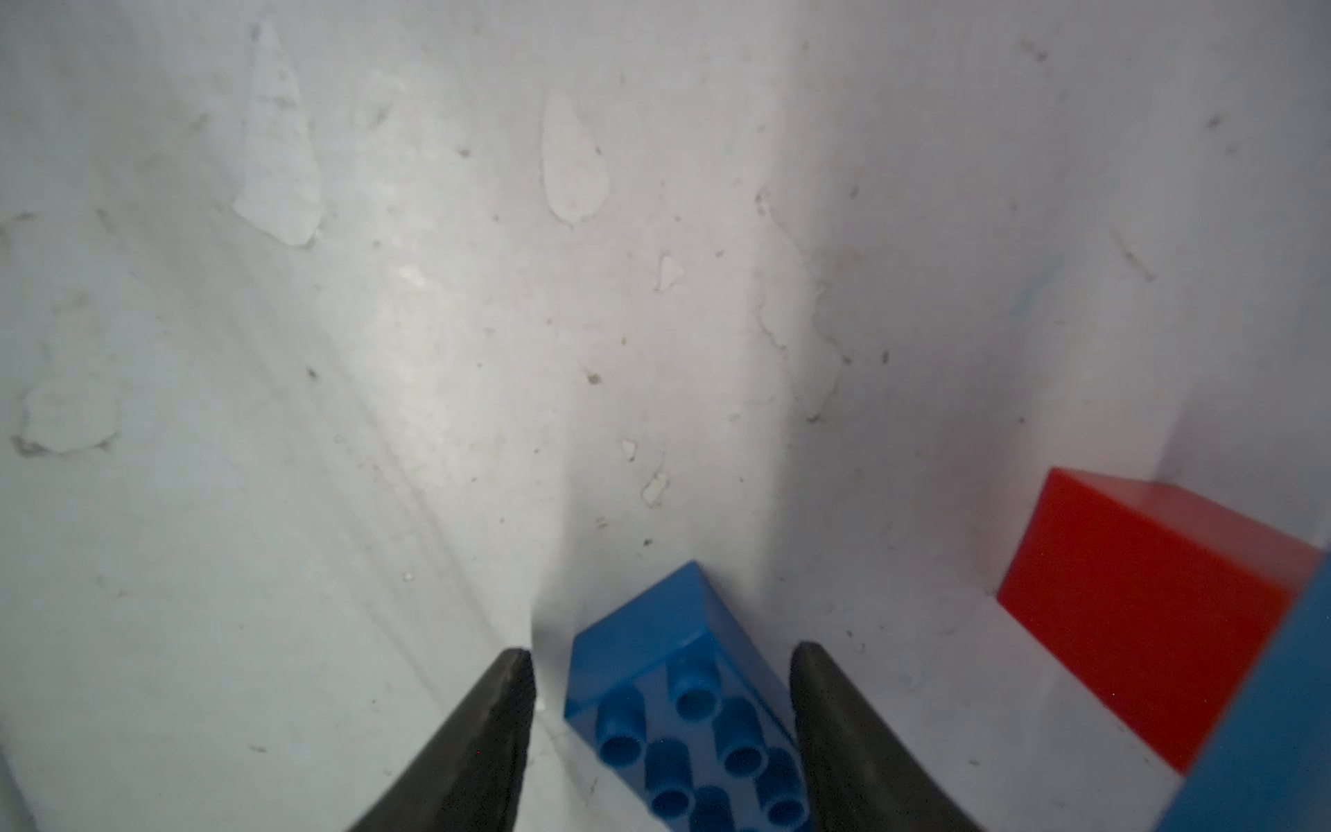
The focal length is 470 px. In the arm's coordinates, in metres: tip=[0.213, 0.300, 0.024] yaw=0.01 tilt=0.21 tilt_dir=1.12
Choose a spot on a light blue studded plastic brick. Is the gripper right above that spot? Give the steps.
Light blue studded plastic brick: pixel (676, 706)
Going straight down, the gripper lands at: (660, 674)
Offset right in the image: about 0.001 m
Offset up in the image: about 0.005 m, after correcting for the viewing angle (in raw pixels, the point is below the landing spot)
Image right, in the arm's axes = (cos(yaw), sin(yaw)) = (cos(0.01), sin(0.01)) = (1.000, 0.010)
Image up, in the arm's axes = (-sin(yaw), cos(yaw)) = (-0.010, 1.000)
Move = offset right * image right + offset up * image up = 0.001 * (1.000, 0.010) + 0.005 * (-0.010, 1.000) = (0.001, 0.005) m
Goal = tip + move = (0.213, 0.300) + (0.001, 0.005) = (0.214, 0.305) m
Distance to move = sqrt(0.001^2 + 0.005^2) = 0.005 m
Lined up (within 0.02 m)? 0.005 < 0.02, so yes
